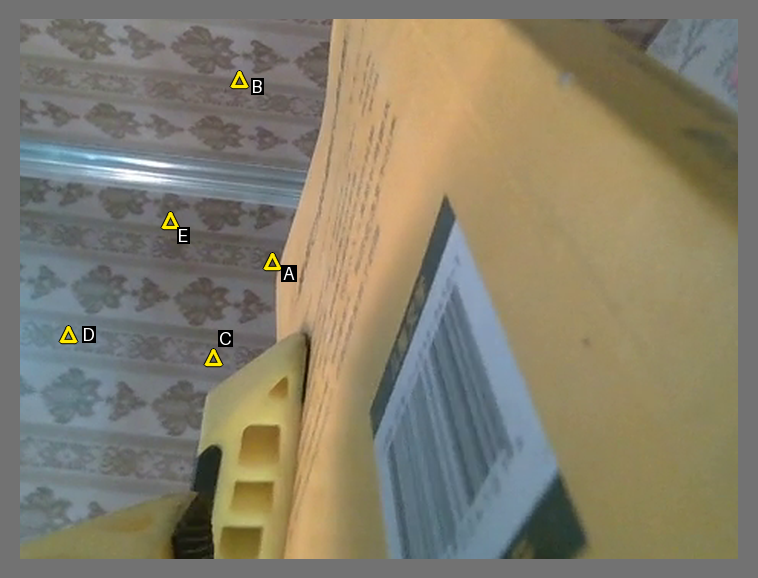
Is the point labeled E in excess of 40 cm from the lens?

Yes

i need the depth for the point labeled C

About 74 cm

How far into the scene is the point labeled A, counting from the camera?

About 81 cm

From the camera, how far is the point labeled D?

About 73 cm

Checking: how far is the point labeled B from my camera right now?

About 68 cm

